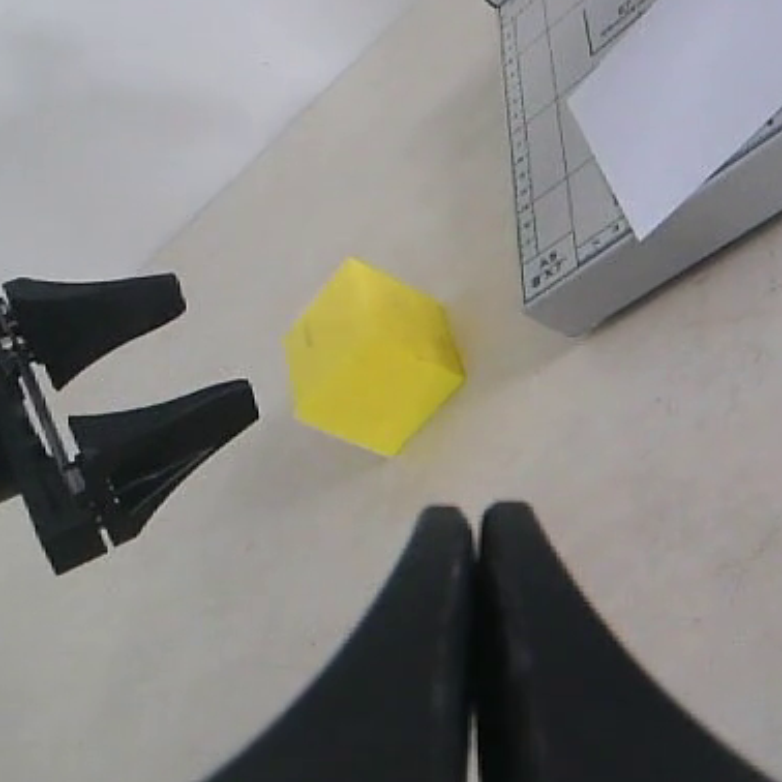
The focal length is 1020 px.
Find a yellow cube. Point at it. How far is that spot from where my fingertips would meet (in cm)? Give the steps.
Where the fingertips would meet: at (475, 574), depth: about 12.0 cm
Yellow cube: at (371, 348), depth: about 46.5 cm
Ahead = object depth - fingertip depth = 46.5 - 12.0 = 34.5 cm
Right of the fingertips: about -4.9 cm
Down from the fingertips: about -1.2 cm
Distance = sqrt(ahead^2 + right^2 + down^2) = sqrt(34.5^2 + (-4.9)^2 + (-1.2)^2) = 34.9 cm
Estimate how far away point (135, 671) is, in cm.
63.2
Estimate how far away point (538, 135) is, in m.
0.46
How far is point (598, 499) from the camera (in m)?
0.39
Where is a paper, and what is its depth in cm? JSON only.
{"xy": [729, 42], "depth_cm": 38.4}
